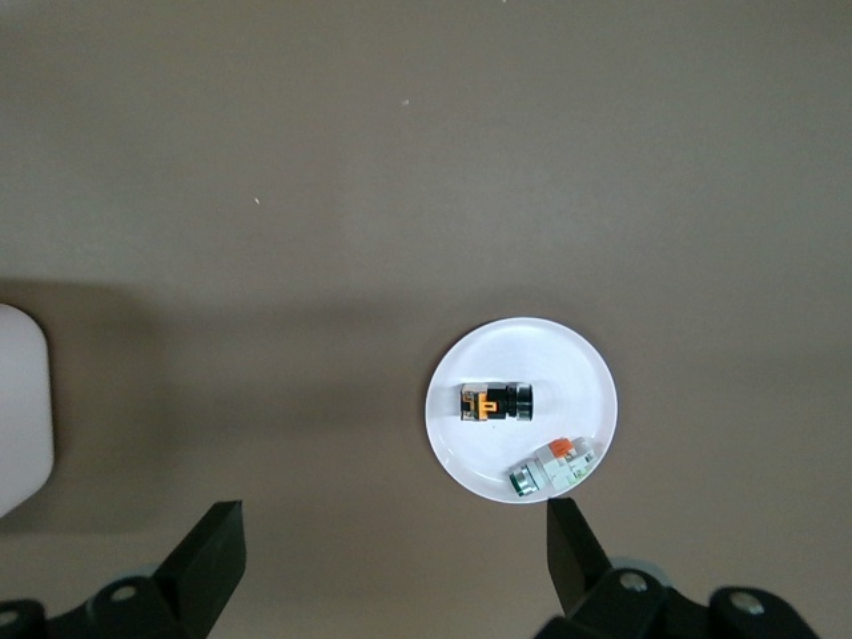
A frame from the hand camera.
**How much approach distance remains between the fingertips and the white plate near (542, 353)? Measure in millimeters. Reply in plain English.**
For the fingertips to be even with the white plate near (542, 353), the arm must advance 334 mm.

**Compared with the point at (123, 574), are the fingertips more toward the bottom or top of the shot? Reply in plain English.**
The fingertips are nearer the top of the shot than the point at (123, 574).

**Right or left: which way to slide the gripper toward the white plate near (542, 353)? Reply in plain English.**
For alignment with the white plate near (542, 353), the direction of travel is right.

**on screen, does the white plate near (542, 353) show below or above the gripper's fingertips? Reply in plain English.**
In the photo, the white plate near (542, 353) is above the gripper's fingertips.

